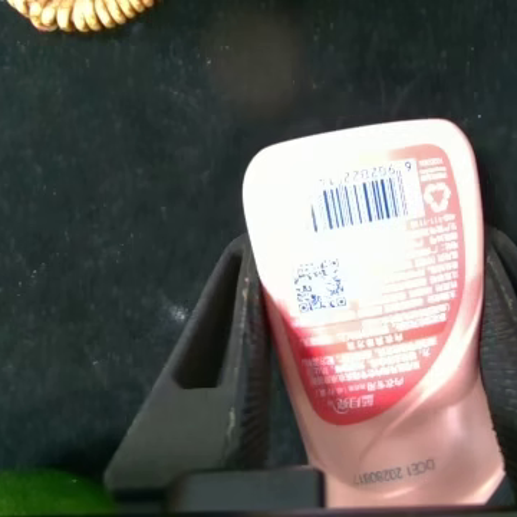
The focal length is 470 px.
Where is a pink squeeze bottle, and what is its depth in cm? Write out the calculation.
Position in the image: (362, 210)
Endpoints: (272, 331), (479, 308)
Size in pixels = √((479 - 272)² + (331 - 308)²) = 208 px
True size ≈ 4.5 cm
Depth = focal length × true size / size in pixels = 470 × 4.5 / 208 = 10.2 cm
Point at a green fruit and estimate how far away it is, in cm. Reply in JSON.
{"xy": [28, 493], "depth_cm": 9.8}
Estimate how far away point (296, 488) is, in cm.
6.1
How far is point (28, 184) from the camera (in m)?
0.124
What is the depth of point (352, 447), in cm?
10.2
